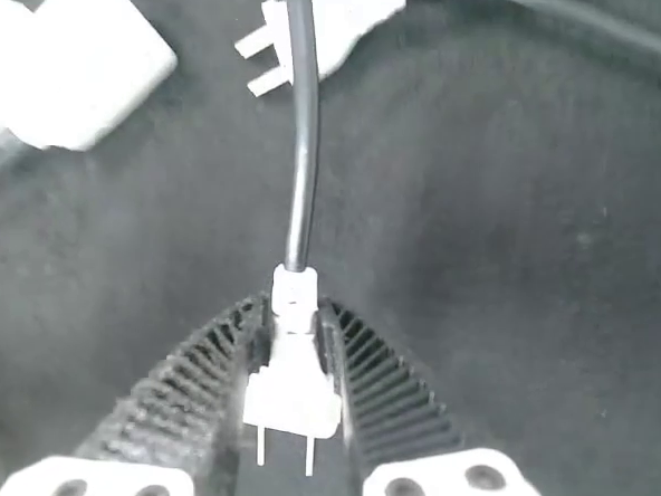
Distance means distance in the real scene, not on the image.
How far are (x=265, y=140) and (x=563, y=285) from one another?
103 millimetres

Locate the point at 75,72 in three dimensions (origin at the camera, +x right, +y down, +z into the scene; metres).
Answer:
(-0.079, -0.054, 0.155)

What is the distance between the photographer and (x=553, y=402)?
0.519ft

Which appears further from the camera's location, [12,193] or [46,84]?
[12,193]

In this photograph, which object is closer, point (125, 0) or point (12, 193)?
point (125, 0)

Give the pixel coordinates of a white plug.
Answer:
(291, 394)

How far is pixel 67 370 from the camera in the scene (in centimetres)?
19.2

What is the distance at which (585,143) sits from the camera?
14.8cm

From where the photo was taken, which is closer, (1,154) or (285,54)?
(285,54)

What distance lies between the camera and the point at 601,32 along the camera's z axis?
0.471ft

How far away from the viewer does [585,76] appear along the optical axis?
0.478 feet

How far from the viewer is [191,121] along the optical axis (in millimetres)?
170

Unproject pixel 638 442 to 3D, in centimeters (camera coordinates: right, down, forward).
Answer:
(9.3, 5.9, 15.5)

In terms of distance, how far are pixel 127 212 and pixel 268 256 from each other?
0.054m

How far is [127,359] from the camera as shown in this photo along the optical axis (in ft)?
0.610

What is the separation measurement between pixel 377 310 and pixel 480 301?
0.032 m

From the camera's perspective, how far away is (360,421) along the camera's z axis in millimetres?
91

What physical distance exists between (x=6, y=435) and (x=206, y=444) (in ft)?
0.547
